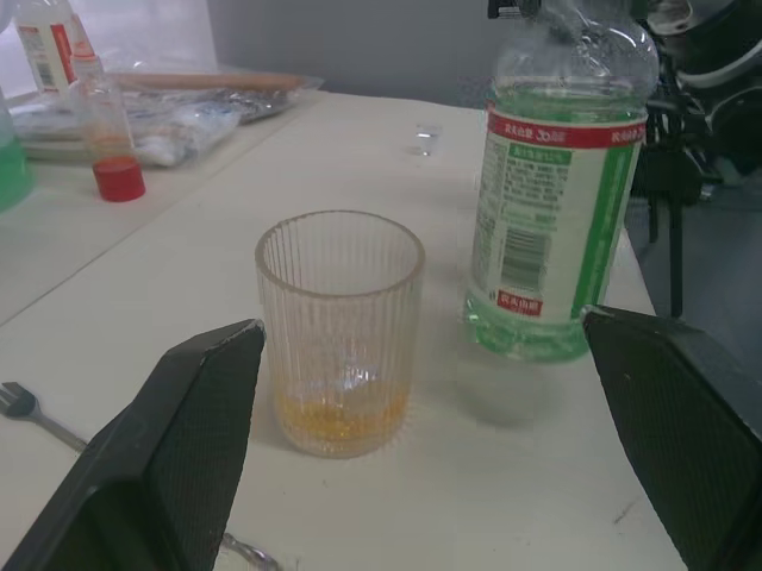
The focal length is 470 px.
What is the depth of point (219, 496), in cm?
7.3
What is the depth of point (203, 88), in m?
0.63
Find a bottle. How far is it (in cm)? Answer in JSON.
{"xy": [575, 77], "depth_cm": 16.7}
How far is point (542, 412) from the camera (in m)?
0.23
